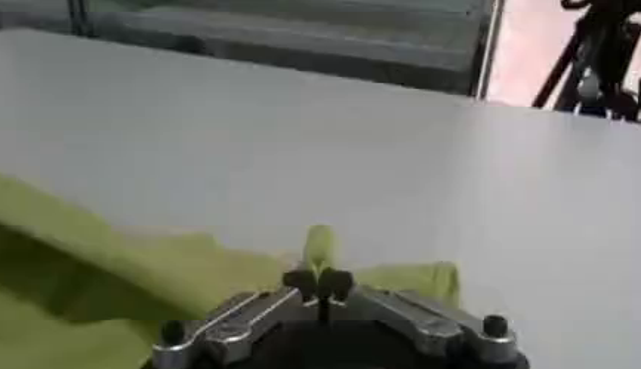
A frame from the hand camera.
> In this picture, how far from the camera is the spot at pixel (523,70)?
135 cm.
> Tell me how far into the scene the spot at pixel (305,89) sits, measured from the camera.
60 cm.
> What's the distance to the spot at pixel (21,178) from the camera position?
39 cm.
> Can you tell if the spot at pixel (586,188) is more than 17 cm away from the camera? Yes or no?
Yes.
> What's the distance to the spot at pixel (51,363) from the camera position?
22 cm.
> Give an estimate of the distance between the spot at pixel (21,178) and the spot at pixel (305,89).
33 cm.
